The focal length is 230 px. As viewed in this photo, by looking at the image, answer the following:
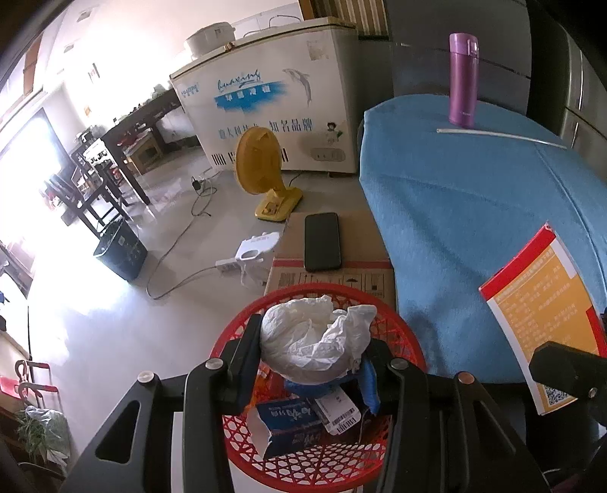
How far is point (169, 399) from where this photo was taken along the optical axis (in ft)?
0.20

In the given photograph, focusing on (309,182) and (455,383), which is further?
(309,182)

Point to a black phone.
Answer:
[323, 241]

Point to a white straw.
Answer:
[501,135]

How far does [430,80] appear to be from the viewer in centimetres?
57.2

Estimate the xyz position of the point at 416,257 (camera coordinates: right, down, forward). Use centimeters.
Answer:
(12.1, -0.3, 23.0)

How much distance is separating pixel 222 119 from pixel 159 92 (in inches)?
57.56

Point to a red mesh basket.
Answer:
(406,341)

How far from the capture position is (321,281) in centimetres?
42.4

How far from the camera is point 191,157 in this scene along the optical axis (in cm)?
207.2

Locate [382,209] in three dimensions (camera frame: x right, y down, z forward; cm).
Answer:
(9.6, -6.3, 27.1)

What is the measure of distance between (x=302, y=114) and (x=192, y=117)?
0.79m

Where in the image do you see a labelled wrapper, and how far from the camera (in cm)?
(340, 412), 23.1 cm

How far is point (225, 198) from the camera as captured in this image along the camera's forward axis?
1.41 m

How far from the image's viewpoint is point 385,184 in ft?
0.91

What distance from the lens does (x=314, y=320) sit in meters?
0.10

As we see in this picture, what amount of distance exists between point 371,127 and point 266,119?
92.3 cm

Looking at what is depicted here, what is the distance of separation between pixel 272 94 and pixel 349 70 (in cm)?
39.7

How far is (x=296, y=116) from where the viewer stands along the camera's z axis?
101.1 cm

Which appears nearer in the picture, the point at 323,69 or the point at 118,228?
the point at 323,69

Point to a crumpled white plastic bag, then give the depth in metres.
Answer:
(315, 338), 0.092 metres

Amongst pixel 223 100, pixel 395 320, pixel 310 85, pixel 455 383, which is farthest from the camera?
pixel 223 100

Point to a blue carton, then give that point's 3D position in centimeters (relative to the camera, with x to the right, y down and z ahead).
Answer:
(288, 417), at (-1.8, 18.5, 22.9)
